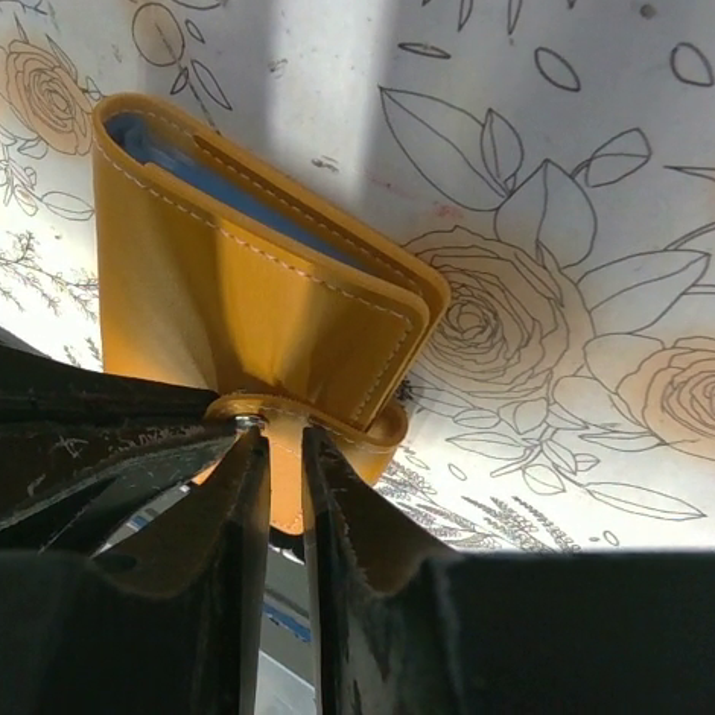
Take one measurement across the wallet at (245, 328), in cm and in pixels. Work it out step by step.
True span ~ 7.7 cm
Edge pixels: (97, 234), (406, 430)
Span in the image = sqrt((406 - 97)**2 + (430 - 234)**2) = 366 px
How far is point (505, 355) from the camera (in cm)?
12.2
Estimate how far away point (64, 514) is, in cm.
12.2
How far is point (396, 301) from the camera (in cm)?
11.2
